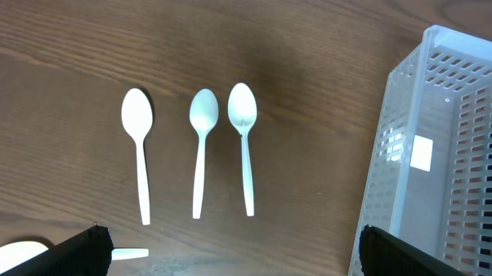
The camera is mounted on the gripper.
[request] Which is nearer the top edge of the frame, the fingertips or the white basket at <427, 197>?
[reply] The white basket at <427, 197> is nearer the top of the frame than the fingertips.
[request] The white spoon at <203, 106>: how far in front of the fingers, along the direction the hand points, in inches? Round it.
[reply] Roughly 10 in.
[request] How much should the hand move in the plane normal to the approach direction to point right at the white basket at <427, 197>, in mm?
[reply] Shift 255 mm right and 137 mm down.
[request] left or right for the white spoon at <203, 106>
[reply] For the white spoon at <203, 106>, it's left.
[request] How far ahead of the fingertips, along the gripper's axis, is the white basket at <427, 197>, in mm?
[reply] Approximately 209 mm.
